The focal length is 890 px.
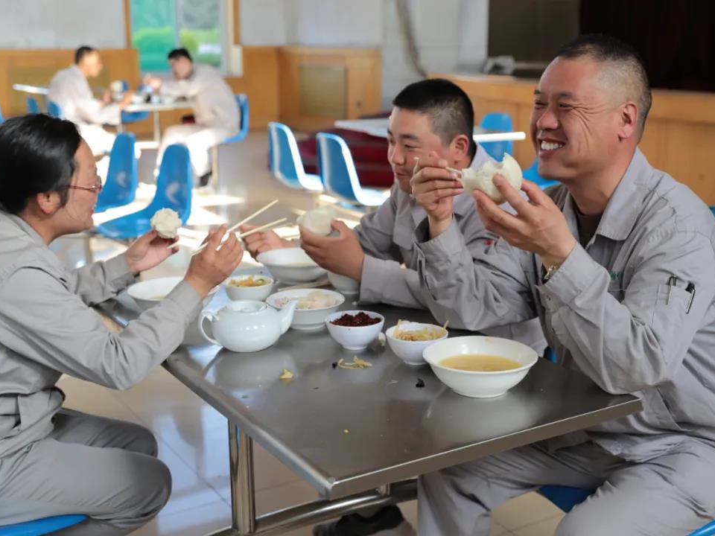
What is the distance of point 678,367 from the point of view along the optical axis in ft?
5.39

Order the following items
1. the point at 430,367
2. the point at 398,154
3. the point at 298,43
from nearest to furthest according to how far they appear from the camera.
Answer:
1. the point at 430,367
2. the point at 398,154
3. the point at 298,43

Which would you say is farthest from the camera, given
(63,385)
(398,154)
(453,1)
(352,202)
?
(453,1)

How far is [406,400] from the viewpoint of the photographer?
5.24 ft

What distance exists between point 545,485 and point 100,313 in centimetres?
116

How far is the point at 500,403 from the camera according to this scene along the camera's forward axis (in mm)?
1588

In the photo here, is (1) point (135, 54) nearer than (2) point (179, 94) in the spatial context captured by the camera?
No

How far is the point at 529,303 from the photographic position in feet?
6.75

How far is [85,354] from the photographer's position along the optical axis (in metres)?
1.72

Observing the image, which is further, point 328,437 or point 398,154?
point 398,154

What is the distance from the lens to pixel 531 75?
11.0m

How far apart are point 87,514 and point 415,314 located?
0.85 meters

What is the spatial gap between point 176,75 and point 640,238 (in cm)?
758

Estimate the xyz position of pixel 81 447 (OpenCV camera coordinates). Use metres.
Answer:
(-0.59, 0.38, 1.91)

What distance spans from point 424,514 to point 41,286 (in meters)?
0.98

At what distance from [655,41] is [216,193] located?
4788mm

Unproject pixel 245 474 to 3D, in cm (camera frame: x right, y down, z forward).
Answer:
(-27, 49, 212)

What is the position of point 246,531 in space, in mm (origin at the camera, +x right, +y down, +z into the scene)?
(-274, 654, 2216)

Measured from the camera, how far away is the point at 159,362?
179 centimetres

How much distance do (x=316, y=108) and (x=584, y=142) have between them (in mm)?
10498

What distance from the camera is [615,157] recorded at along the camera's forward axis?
1.83m

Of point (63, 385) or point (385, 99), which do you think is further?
point (385, 99)

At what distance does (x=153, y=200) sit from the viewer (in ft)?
14.8
